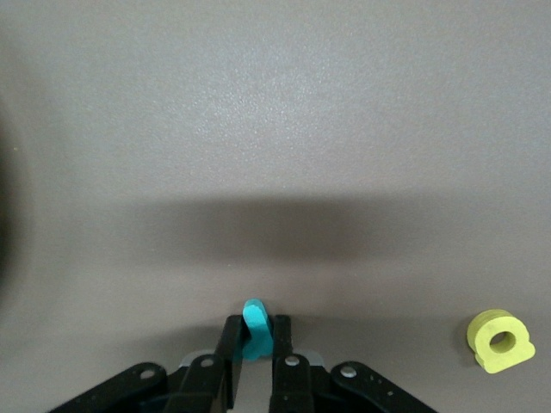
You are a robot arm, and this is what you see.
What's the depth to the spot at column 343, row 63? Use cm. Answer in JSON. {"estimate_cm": 14.0}
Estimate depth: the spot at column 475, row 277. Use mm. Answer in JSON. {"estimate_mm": 152}
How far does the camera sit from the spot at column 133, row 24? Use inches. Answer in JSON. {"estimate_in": 5.5}
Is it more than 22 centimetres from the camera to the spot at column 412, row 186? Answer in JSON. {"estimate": false}
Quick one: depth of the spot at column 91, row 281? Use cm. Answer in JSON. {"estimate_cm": 15.2}
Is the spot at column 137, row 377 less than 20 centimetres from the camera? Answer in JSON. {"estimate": true}
